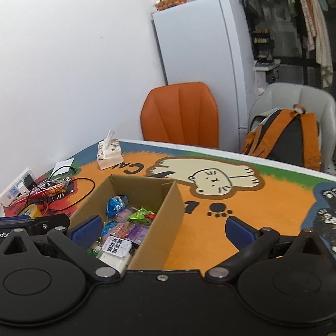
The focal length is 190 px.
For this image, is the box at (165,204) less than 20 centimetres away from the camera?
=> no
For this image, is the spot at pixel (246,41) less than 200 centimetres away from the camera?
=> yes
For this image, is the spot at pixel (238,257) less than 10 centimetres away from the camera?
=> yes
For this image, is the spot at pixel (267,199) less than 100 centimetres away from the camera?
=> yes
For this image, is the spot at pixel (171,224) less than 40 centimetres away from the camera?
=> yes
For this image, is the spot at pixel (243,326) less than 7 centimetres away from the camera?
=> yes
